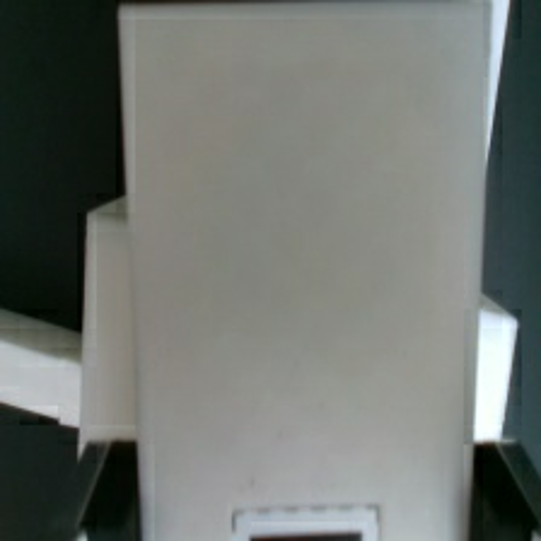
From the lens, the spot at (361, 88) is about 6.8 centimeters away.
Relative to the camera, the spot at (35, 382) sits at a depth of 21.3 centimeters.
From the viewpoint of this photo, the spot at (259, 513) is 7.6 centimeters away.
Of the spot at (78, 363) and the spot at (30, 464), the camera is farther from the spot at (30, 464).
Out of the spot at (491, 213) and the spot at (339, 56), closest to the camera is the spot at (339, 56).
